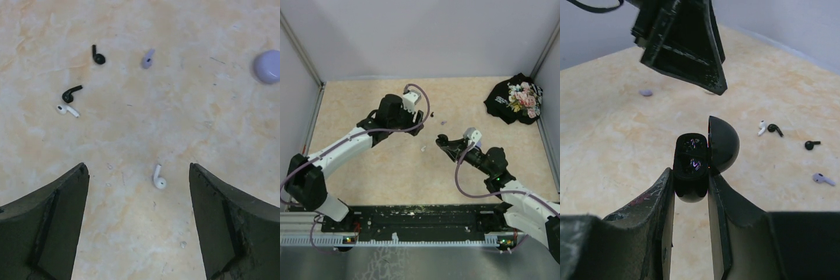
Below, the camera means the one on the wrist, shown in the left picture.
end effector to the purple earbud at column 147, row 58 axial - 21.7 centimetres.
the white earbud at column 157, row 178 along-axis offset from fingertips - 7.9 centimetres.
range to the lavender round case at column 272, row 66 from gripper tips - 29.5 centimetres.
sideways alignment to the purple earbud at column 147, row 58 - 1.1 centimetres to the right.
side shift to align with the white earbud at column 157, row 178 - 2.5 centimetres to the right.
